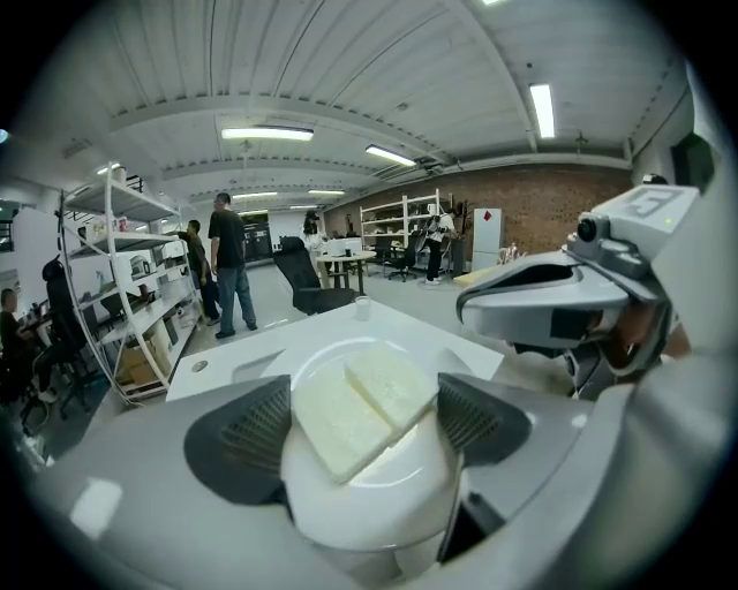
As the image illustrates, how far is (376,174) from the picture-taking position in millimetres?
3197

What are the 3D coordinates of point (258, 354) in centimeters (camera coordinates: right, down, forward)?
(-24.8, 13.8, 34.3)

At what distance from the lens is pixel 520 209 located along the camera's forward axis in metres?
2.00

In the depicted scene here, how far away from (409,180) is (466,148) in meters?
1.41

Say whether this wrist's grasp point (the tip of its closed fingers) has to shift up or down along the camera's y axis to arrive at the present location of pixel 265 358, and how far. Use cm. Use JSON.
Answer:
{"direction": "down", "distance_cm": 7.5}

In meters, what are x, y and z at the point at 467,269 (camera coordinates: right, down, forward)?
(1.700, -0.421, 2.742)

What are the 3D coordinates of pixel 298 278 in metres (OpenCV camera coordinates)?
(-0.554, -0.119, 1.302)

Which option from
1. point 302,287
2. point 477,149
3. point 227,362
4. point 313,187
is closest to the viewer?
point 227,362

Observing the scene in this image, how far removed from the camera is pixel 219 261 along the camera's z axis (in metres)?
1.25

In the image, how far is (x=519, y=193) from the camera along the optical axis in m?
1.93

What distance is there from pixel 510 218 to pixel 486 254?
782 millimetres

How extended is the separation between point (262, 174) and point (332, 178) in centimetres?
155.1

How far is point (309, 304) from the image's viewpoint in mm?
1185

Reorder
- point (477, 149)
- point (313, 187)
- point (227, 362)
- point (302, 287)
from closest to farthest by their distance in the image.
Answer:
point (227, 362), point (302, 287), point (477, 149), point (313, 187)

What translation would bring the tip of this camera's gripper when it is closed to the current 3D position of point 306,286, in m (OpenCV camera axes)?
(-0.510, -0.111, 1.236)

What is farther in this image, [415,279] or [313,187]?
[313,187]

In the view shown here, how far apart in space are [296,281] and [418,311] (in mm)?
1235

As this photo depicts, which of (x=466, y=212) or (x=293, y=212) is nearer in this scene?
(x=466, y=212)

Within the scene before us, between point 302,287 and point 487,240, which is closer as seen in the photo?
point 302,287

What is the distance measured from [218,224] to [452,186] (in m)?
3.50

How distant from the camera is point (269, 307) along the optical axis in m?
2.18

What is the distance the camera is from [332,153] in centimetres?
238.5

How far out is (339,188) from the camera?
4.28m

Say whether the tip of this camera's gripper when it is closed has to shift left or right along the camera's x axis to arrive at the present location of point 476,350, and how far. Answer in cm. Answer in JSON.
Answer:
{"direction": "right", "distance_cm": 21.3}

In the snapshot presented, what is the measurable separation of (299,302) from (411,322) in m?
1.00

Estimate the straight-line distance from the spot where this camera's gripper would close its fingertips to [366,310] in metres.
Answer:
0.35

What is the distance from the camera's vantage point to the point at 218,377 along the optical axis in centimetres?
26.7
